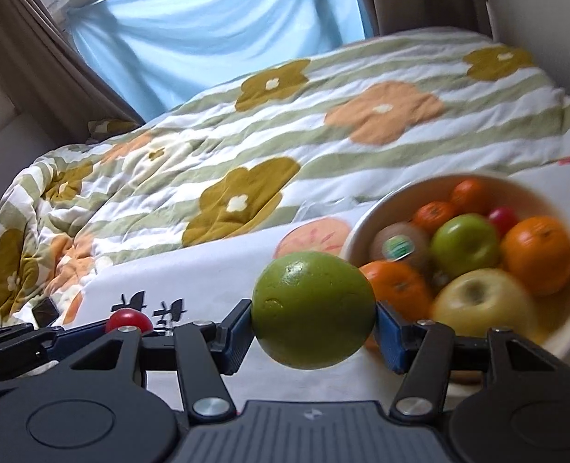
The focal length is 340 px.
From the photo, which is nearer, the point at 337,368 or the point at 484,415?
the point at 484,415

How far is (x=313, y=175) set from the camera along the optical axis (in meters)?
0.697

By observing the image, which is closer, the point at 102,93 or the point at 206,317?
the point at 206,317

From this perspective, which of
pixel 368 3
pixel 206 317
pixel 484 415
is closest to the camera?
pixel 484 415

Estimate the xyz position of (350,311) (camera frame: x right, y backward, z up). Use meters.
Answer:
(0.023, -0.119, -0.029)

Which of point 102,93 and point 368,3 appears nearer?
point 368,3

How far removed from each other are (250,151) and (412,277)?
722mm

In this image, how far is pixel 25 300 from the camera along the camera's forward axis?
0.817 meters

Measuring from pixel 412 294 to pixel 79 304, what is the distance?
434 millimetres

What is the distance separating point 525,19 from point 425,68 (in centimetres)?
48.0

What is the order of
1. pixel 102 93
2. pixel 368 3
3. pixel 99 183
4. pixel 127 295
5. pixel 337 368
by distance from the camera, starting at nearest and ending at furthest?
1. pixel 337 368
2. pixel 127 295
3. pixel 99 183
4. pixel 368 3
5. pixel 102 93

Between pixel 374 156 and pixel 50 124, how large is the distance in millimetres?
1655

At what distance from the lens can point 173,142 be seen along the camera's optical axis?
1.079 metres

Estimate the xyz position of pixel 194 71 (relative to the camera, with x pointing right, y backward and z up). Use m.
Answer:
(-0.436, -1.462, 0.746)

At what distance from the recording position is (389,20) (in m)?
1.154

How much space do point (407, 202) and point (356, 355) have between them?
0.462 ft

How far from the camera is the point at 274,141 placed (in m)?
0.849

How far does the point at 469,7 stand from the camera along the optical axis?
1028 millimetres

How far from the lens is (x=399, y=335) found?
0.097 meters

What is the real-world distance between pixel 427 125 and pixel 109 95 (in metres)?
1.483

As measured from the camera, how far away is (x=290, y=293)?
12.0cm

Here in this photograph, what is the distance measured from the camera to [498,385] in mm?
56

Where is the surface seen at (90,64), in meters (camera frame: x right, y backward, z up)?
(-0.990, -1.382, 0.819)
